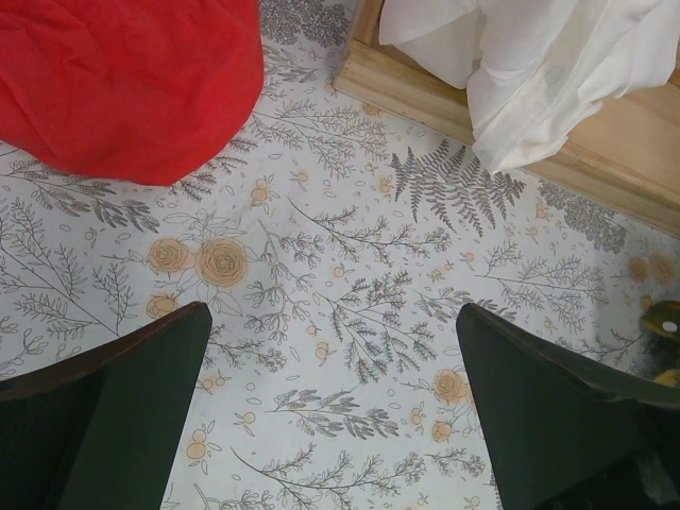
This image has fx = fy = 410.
**Pushing the wooden rack at pixel (643, 186) leftward: does that bring it nearer the image centre?
(A) yes (B) no**
(A)

**If you stood beside the camera facing the same way as the lens, which side is the red cloth at pixel (121, 89) on, left or right?
(A) left (B) right**
(A)

